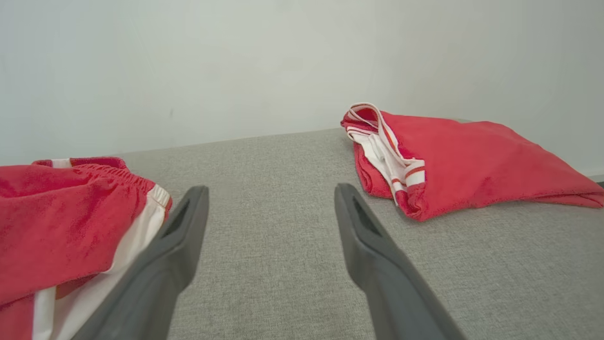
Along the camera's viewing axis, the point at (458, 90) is 64.7 cm out.
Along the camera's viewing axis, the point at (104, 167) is 23.0 cm out.
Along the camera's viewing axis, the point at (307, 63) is 59.0 cm out.
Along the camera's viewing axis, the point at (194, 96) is 58.8 cm out.
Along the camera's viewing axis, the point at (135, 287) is 6.7 cm out.
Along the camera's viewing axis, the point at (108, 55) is 53.8 cm out.
